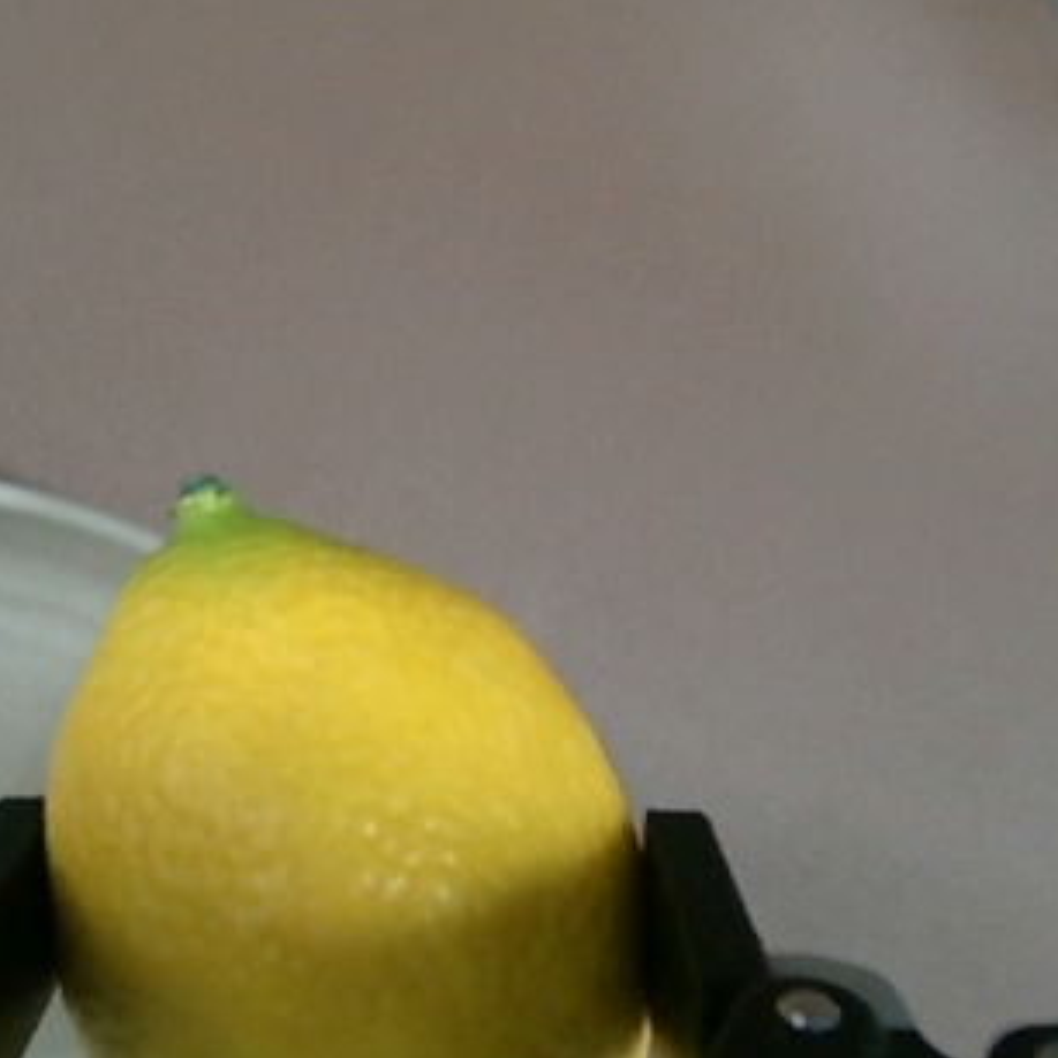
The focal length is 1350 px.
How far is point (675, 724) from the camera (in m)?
0.251
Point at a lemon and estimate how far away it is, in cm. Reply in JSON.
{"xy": [344, 855], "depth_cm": 12.7}
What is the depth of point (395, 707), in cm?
13.6
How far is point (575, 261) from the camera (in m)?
0.252
